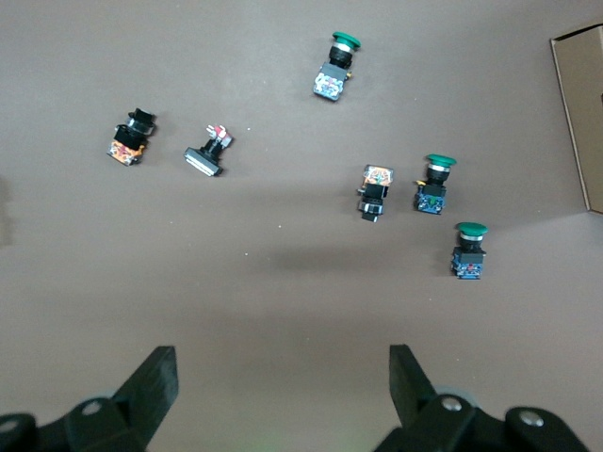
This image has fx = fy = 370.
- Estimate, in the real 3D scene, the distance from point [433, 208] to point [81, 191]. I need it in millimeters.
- Looks like 513 mm.
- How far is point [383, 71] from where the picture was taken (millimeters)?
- Its depth is about 483 mm.
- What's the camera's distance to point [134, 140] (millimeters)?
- Close to 495 mm.
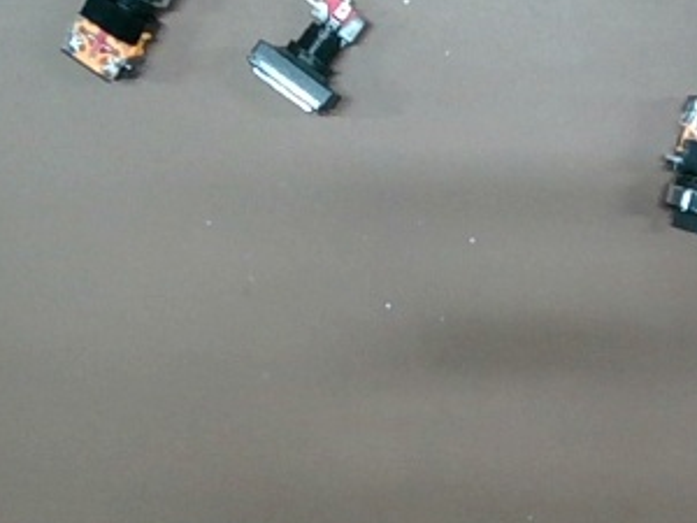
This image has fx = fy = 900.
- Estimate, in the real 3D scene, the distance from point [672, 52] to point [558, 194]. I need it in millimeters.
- Looks like 106 mm.
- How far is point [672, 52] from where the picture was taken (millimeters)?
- Its depth is about 494 mm.
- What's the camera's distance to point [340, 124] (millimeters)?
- Close to 545 mm.
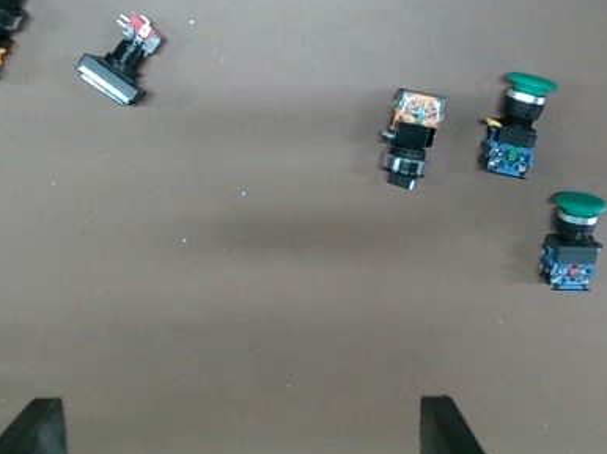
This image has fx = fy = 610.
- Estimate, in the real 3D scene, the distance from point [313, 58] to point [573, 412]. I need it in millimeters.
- Looks like 408 mm.
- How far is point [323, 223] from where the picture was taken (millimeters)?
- Its depth is about 525 mm.
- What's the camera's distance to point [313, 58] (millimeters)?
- Close to 479 mm.
